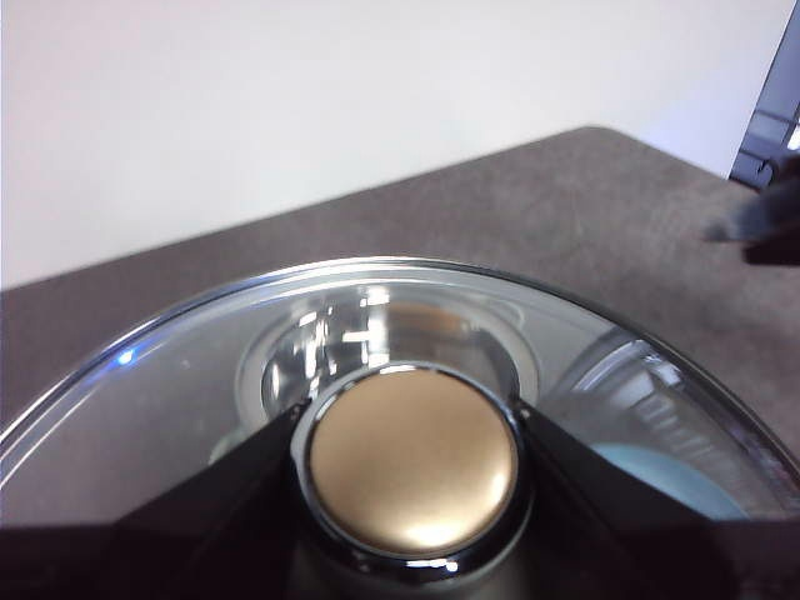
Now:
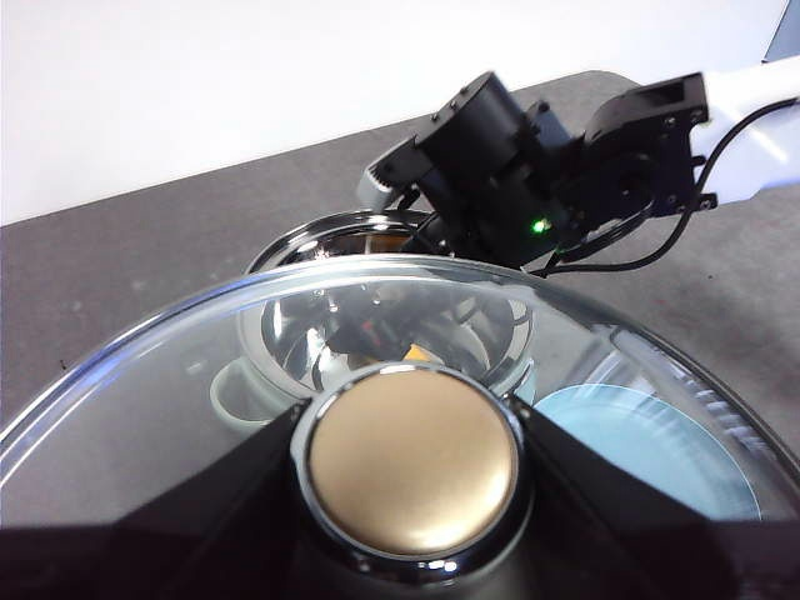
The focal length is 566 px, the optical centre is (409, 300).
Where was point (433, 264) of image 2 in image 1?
moved
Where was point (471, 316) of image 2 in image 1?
hidden
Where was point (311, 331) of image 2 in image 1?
hidden
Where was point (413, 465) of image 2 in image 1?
moved
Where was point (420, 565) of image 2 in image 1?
moved
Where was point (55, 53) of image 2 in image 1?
[59, 122]
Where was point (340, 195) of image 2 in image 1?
[342, 255]
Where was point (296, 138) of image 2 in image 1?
[298, 197]
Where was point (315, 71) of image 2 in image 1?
[317, 134]
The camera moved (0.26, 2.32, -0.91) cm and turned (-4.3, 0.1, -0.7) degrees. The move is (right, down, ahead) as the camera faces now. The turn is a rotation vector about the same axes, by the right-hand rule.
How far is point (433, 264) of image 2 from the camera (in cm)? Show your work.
Same point in image 1: it moved, so can't triangulate
Depth ~ 20.7 cm
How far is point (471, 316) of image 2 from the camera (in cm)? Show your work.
Same point in image 1: hidden, so can't triangulate
Depth ~ 21.0 cm
